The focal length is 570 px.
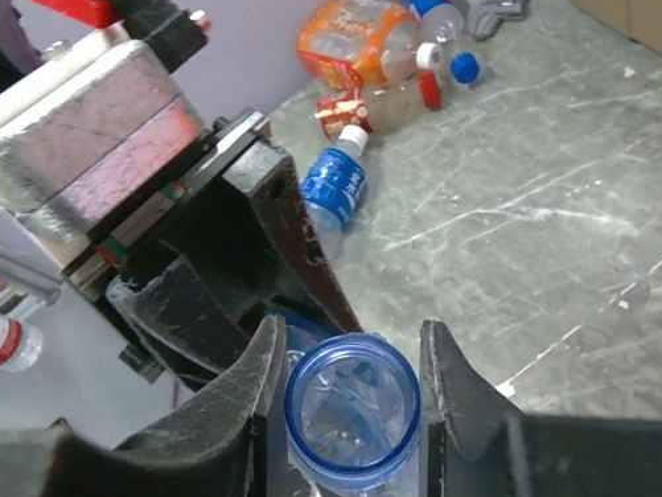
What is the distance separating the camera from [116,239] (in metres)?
0.168

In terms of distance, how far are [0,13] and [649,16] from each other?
55.1cm

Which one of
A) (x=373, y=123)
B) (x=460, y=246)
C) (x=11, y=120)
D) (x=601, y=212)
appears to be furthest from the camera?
(x=373, y=123)

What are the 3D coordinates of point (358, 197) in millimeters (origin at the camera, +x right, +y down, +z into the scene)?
(34, -59, 667)

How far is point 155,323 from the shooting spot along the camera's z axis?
0.169m

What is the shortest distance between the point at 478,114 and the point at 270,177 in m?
0.510

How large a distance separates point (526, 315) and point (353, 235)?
0.219 meters

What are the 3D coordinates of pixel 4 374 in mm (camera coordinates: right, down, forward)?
(-442, 172, 823)

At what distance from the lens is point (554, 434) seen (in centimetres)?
3.2

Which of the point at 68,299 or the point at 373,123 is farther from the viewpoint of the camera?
the point at 68,299

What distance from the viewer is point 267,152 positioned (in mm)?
186

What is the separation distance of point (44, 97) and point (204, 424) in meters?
0.077

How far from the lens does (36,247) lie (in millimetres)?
829

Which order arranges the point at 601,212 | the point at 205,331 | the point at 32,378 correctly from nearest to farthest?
1. the point at 205,331
2. the point at 601,212
3. the point at 32,378

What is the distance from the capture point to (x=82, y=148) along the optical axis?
4.81 inches

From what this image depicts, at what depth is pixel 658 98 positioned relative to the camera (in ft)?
1.771

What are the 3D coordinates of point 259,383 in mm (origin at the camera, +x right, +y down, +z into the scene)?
(-12, 23, 100)

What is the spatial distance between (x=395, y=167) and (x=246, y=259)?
0.469m

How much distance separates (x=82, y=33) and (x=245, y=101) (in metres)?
0.213

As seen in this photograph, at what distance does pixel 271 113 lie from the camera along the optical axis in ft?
2.728

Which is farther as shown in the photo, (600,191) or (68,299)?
(68,299)

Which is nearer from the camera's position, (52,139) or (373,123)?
(52,139)

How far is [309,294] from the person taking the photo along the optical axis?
0.683 ft
